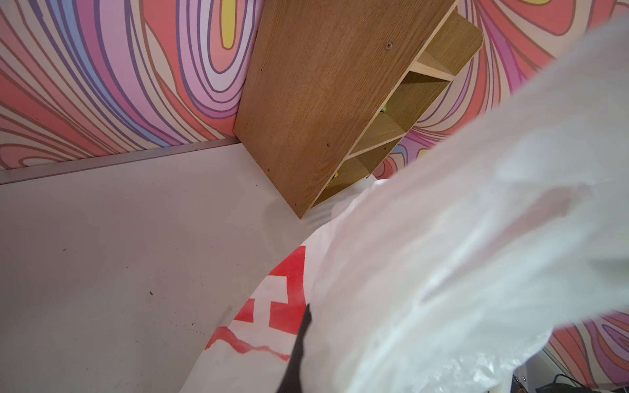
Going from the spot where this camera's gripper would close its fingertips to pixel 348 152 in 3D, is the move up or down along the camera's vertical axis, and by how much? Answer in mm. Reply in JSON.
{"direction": "up", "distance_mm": 113}

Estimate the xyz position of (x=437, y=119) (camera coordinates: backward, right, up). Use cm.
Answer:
(-62.6, 34.6, 19.6)

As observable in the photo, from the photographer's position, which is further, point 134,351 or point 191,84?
point 191,84

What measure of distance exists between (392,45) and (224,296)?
1.267ft

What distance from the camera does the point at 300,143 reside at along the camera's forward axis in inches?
16.04

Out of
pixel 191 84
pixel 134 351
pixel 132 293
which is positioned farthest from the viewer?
pixel 191 84

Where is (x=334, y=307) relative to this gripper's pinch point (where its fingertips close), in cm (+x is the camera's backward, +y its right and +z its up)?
(1.0, 0.8, 1.0)

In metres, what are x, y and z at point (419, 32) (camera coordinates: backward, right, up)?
(-0.249, 0.117, 0.171)

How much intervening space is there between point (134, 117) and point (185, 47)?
0.455ft

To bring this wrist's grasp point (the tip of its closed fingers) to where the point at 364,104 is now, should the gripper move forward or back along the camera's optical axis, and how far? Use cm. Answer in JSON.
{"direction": "forward", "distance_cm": 21.9}

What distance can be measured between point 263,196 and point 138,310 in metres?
0.254

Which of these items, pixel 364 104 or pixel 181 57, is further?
pixel 181 57

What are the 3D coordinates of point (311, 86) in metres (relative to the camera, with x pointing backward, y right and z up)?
(-0.359, -0.008, 0.163)

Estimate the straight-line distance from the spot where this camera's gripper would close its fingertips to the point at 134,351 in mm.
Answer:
277

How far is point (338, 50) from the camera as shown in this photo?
0.313 m

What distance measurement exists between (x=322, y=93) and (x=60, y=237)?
0.392 metres

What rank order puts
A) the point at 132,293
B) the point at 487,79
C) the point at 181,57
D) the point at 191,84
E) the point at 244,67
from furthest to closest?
the point at 487,79, the point at 244,67, the point at 191,84, the point at 181,57, the point at 132,293

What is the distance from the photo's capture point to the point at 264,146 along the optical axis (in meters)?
0.475

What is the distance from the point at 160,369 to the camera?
0.245m

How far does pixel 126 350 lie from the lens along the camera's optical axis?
0.242 m

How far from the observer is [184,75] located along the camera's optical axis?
0.375 meters

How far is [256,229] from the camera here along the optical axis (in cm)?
40.6

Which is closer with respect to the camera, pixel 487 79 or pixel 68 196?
pixel 68 196

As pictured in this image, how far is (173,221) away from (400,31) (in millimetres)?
402

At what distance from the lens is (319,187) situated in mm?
410

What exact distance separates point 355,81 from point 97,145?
1.376ft

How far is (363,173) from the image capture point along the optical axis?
666mm
